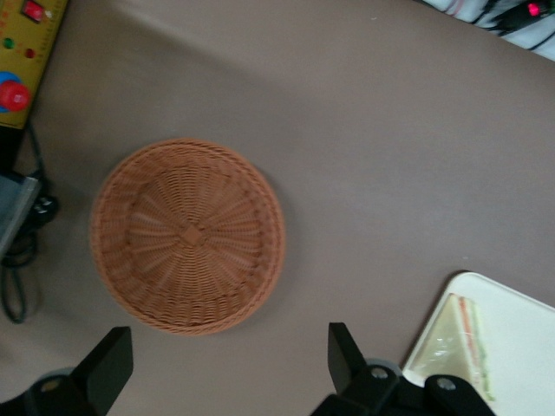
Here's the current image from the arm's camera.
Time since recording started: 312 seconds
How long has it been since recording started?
312 seconds
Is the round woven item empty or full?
Empty
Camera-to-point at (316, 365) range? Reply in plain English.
Estimated at 56.0 centimeters.
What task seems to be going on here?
The gripper seems to be getting ready to move the wrapped sandwich between the white tray and the wicker basket.
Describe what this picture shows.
A black gripper is over a greyish-brown surface with a round wicker basket, a wrapped sandwich on a white tray, and part of a yellow control box with a red button.
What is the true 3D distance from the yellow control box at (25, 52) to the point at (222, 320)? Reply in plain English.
Just about 48.3 centimeters.
